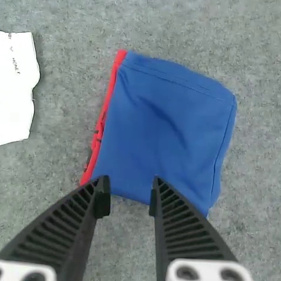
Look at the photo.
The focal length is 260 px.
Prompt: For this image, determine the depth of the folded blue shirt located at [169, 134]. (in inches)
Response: I'd say 12.1 inches.

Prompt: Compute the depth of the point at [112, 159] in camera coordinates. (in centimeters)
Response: 29.0 centimeters from the camera.

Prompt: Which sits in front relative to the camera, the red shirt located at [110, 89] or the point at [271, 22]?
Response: The red shirt located at [110, 89] is closest.

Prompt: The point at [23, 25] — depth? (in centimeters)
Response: Roughly 31.6 centimeters from the viewpoint.

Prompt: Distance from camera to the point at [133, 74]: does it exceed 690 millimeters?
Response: No

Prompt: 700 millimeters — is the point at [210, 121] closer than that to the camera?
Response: Yes

